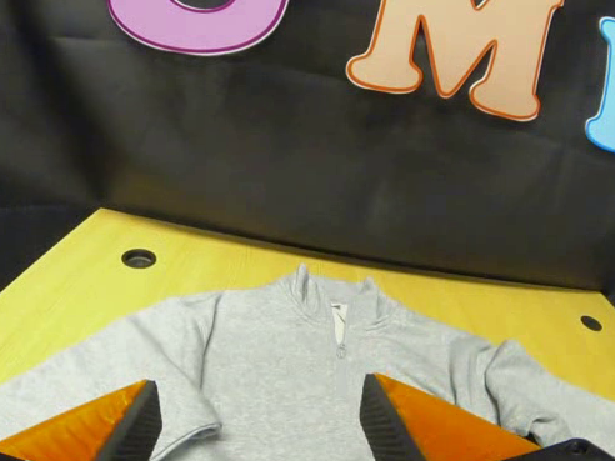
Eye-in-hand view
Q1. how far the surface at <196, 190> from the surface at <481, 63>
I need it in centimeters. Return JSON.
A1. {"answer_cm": 49.1}

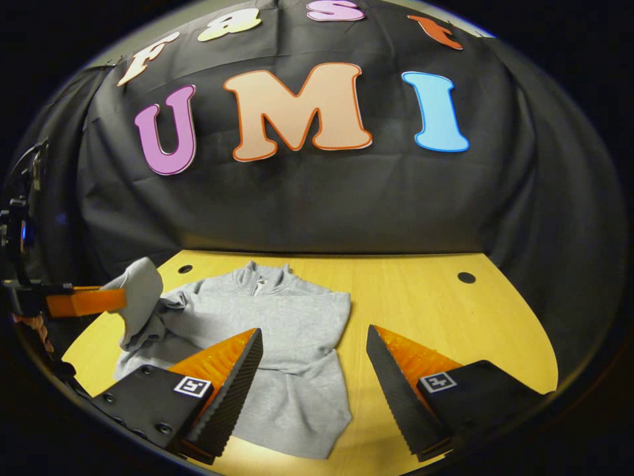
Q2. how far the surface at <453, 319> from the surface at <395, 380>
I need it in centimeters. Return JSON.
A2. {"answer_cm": 34.3}

